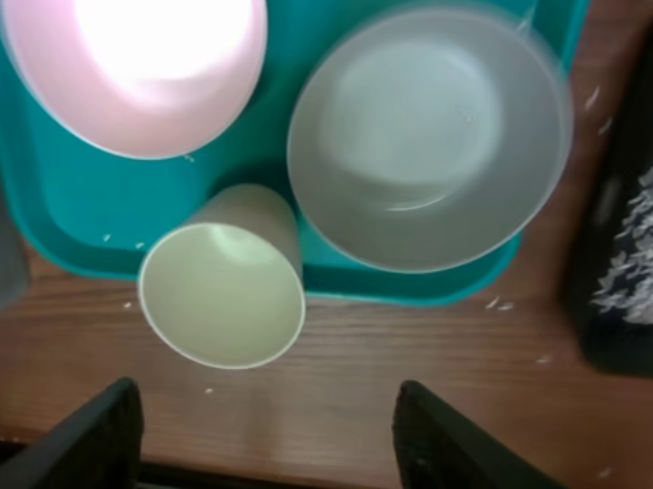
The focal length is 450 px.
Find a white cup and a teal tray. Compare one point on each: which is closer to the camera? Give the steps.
White cup: at (222, 298), depth ~ 23.7 cm
Teal tray: at (97, 201), depth ~ 28.6 cm
Compare the depths: 23.7 < 28.6
Closer: white cup
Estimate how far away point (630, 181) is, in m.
0.21
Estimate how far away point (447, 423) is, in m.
0.07
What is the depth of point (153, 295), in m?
0.21
